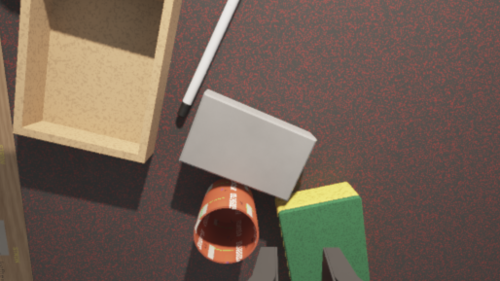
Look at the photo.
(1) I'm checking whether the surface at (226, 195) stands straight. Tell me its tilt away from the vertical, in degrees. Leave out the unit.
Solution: 1
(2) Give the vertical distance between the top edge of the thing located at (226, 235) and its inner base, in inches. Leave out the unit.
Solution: 2.5
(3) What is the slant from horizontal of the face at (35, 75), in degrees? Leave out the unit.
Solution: 90
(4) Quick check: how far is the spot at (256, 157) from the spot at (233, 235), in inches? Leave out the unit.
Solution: 3.0
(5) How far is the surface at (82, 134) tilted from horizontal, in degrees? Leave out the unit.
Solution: 88
